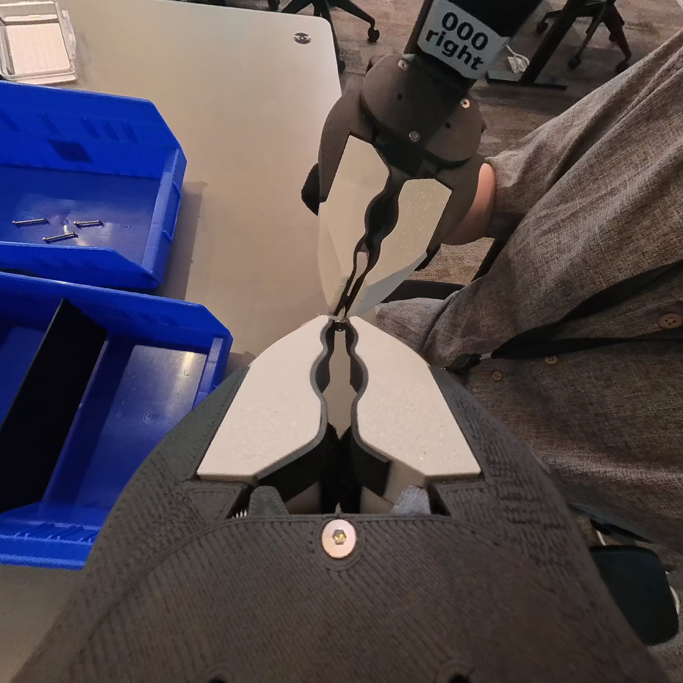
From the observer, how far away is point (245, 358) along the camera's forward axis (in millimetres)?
365

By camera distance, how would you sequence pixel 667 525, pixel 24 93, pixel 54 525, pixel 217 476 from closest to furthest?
pixel 217 476, pixel 667 525, pixel 54 525, pixel 24 93

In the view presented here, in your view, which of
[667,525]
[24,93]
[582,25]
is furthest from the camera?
[582,25]

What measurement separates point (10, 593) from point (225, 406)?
39.9 centimetres

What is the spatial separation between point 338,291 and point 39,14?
2.711 ft

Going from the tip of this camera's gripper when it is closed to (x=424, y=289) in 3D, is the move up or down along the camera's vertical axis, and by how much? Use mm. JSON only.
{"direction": "up", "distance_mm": 107}

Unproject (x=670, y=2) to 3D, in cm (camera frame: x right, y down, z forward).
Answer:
(275.1, -283.7, 240.0)

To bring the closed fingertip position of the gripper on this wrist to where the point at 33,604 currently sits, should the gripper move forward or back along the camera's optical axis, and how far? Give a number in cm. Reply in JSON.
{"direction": "forward", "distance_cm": 12.4}

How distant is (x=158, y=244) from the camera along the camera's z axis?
34.6 centimetres

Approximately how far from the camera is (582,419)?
251 mm

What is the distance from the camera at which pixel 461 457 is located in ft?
0.219

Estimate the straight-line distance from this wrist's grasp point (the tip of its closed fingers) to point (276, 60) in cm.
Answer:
67.2

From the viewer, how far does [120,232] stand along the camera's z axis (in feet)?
1.290

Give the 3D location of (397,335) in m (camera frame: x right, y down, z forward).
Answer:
(0.100, -0.010, 0.510)

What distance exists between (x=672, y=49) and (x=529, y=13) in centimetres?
27.4

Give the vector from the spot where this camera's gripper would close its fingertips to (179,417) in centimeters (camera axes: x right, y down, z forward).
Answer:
(-18.8, 9.8, 18.9)

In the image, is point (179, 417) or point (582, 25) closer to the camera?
point (179, 417)

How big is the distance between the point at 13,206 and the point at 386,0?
2719 mm

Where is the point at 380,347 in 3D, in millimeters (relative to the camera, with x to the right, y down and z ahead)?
(14, 2, 104)

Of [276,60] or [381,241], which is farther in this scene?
[276,60]

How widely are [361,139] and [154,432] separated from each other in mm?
351

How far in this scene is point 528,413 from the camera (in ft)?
0.985

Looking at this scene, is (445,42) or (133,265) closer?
(445,42)

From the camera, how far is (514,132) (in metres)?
1.681

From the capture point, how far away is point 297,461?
6.7 centimetres

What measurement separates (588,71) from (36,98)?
3.067m

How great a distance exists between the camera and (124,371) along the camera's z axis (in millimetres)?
339
